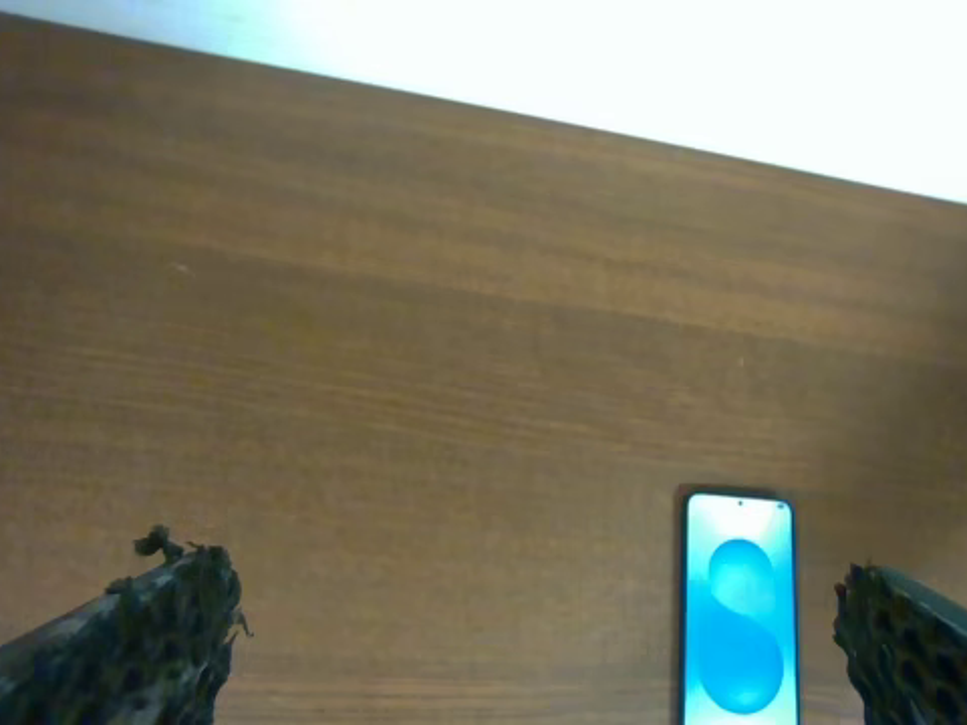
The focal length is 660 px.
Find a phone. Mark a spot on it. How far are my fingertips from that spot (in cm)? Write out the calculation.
Where the fingertips would meet: pixel (544, 595), depth: about 9.5 cm
Phone: pixel (740, 663), depth: about 40.6 cm
Ahead = object depth - fingertip depth = 40.6 - 9.5 = 31.1 cm
Right of the fingertips: about 11.9 cm
Down from the fingertips: about 15.3 cm
Straight-line distance = sqrt(ahead^2 + right^2 + down^2) = sqrt(31.1^2 + 11.9^2 + 15.3^2) = 36.6 cm
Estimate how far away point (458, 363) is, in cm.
43.4
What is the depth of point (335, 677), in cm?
36.7
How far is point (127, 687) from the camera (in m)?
0.074
